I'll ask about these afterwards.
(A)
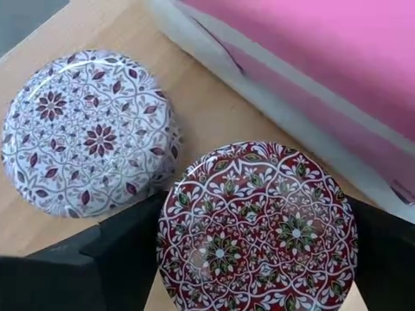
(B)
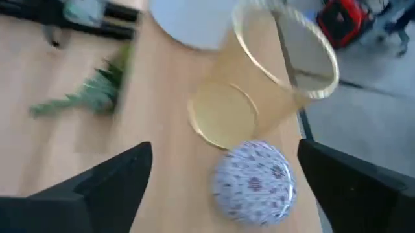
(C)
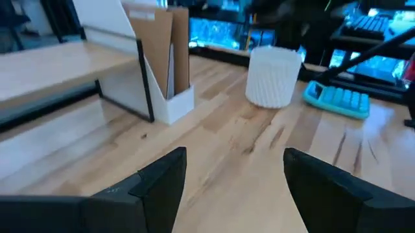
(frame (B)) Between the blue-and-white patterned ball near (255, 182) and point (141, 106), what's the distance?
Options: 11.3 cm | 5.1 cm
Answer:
11.3 cm
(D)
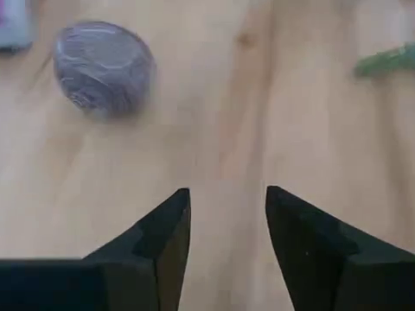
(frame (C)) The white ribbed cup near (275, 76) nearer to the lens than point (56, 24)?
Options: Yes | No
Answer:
Yes
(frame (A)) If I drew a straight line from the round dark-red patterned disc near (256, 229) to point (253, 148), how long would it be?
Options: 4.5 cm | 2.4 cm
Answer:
2.4 cm
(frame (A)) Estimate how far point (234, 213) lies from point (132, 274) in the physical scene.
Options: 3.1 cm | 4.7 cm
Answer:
3.1 cm
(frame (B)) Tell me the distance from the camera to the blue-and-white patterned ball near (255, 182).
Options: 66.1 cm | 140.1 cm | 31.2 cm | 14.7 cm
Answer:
14.7 cm
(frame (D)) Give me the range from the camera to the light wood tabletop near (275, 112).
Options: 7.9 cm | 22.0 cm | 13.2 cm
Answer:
22.0 cm
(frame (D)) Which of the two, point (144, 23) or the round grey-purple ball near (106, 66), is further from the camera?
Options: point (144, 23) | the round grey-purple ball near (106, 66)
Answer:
point (144, 23)
